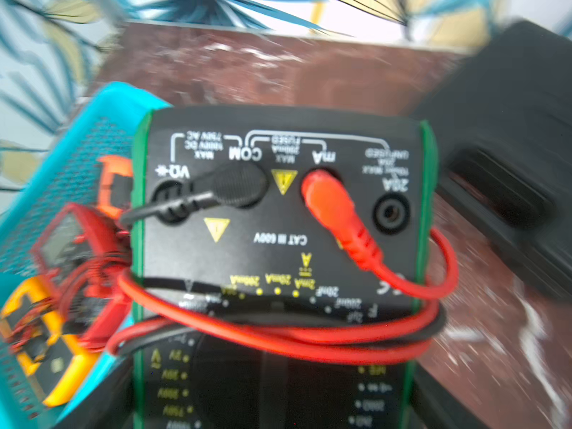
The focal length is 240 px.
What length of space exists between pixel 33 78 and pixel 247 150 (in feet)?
2.342

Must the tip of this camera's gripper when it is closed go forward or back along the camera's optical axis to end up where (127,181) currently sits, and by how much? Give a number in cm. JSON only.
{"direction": "forward", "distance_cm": 18.8}

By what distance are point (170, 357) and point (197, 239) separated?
0.099ft

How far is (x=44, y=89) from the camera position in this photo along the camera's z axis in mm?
486

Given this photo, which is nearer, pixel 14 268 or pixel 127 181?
pixel 127 181

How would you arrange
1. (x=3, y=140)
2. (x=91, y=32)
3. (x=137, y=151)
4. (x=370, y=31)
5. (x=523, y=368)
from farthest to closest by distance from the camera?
(x=91, y=32), (x=3, y=140), (x=370, y=31), (x=523, y=368), (x=137, y=151)

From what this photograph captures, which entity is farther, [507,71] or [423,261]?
[507,71]

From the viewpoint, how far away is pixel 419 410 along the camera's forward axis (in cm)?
7.3

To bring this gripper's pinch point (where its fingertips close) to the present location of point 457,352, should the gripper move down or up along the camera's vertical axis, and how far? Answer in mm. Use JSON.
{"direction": "down", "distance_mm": 82}

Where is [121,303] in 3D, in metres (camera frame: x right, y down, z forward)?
(-0.165, 0.083, 0.228)

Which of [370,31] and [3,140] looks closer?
[370,31]

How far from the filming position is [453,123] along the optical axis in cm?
26.6

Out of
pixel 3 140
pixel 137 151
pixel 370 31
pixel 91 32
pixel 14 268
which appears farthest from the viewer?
pixel 91 32

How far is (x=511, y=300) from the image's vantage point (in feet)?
0.889

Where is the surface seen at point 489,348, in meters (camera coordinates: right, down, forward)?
(0.202, 0.125, 0.263)

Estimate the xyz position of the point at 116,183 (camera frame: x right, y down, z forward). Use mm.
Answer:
(-217, -37, 289)

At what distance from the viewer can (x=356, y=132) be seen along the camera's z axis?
63mm

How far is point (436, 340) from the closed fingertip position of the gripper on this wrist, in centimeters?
25.1

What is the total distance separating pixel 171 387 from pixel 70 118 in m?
0.643

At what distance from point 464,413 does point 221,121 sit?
0.091 metres

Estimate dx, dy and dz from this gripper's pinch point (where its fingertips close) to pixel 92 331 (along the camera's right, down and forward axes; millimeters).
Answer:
(-182, 57, 126)

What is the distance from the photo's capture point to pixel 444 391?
0.071m

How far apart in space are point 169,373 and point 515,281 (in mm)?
344

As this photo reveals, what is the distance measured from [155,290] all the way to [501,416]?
13.38 inches

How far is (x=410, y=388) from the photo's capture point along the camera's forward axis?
0.076 m

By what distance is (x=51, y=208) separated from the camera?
0.324 meters

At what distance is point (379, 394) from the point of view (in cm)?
6.6
